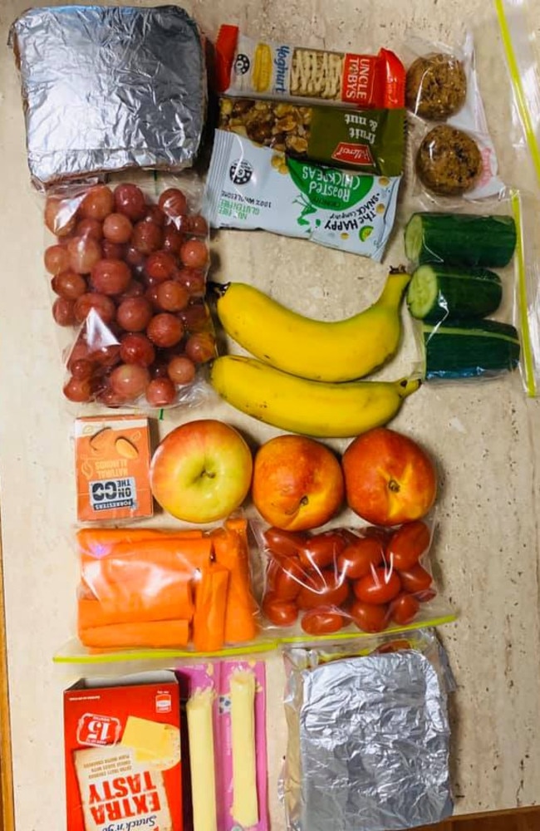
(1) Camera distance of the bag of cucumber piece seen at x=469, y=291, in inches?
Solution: 33.0 in
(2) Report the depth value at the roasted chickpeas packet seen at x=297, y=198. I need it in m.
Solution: 0.842 m
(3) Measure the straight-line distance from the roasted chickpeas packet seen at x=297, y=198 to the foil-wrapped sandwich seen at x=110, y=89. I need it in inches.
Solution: 6.3 in
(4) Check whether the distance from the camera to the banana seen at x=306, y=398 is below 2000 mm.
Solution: yes
